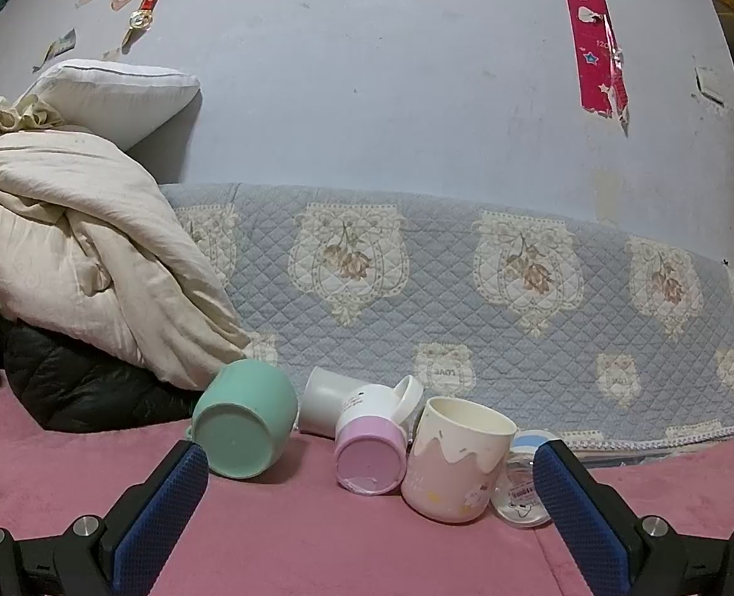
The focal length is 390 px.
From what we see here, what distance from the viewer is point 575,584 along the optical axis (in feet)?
0.649

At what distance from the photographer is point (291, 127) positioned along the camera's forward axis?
2.386ft

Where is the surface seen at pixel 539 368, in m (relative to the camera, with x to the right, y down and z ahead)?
(0.260, 0.103, 0.539)

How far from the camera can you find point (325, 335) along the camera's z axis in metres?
0.587

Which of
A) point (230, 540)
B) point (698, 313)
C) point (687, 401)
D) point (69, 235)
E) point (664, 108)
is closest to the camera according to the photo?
point (230, 540)

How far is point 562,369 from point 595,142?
1.583ft

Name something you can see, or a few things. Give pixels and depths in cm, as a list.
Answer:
- white cup (324, 403): 41.5 cm
- cream cup (457, 465): 27.8 cm
- pink-bottomed cup (370, 446): 31.1 cm

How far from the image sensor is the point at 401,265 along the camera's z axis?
0.607 meters

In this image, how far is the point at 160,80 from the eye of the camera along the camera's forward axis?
0.611 m

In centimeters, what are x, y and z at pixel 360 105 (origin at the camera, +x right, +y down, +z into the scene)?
(-1.5, -38.6, 71.2)

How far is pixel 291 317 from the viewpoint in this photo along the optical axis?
23.65 inches

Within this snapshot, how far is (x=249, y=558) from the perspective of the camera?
0.659 ft

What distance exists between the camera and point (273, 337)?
59.2 cm

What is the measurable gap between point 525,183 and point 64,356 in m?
0.762

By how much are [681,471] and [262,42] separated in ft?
3.658

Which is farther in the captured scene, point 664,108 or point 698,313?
point 664,108

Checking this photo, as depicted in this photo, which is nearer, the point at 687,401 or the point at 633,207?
the point at 687,401

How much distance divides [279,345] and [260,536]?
1.235ft
